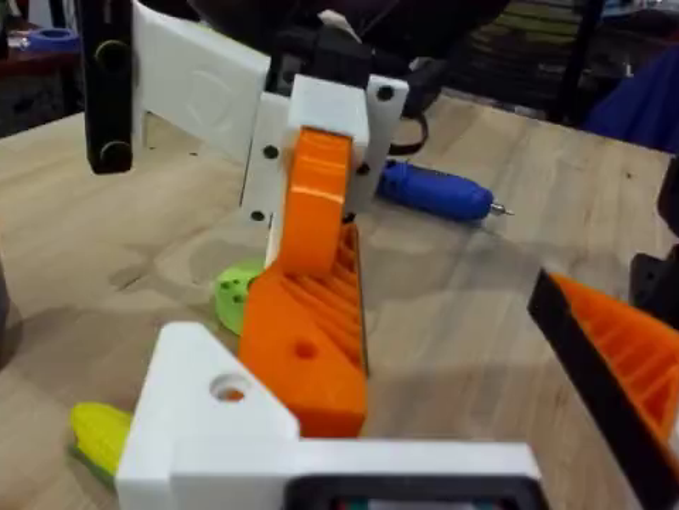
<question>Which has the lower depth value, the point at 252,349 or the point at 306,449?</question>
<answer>point at 306,449</answer>
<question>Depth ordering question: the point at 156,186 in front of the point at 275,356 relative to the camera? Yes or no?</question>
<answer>No.</answer>
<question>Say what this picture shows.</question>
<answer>An orange and white robotic gripper reaches over a wooden table that holds a blue tool, a yellow corn-like object and a green object.</answer>
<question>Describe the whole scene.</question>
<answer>A gripper with orange ribbed fingers and white brackets fills much of the view above a light wooden table. On the table are a blue tool with a thin metal tip, a light green object with dark holes, and a yellow and green object that looks like a toy ear of corn. The background is dark and cluttered, with some blue material at the right.</answer>
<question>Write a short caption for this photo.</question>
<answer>Orange and white gripper over a wooden table</answer>
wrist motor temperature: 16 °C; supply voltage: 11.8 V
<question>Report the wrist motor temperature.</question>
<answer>The wrist motor temperature is 16 °C.</answer>
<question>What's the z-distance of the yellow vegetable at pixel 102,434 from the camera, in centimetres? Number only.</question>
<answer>26.7</answer>
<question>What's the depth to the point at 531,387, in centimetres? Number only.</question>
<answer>39.0</answer>
